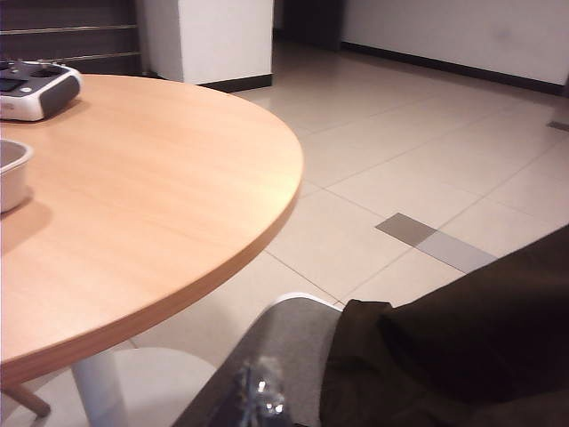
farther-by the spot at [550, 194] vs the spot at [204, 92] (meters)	1.5
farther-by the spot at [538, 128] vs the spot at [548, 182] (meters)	0.9
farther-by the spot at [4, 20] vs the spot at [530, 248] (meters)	2.3
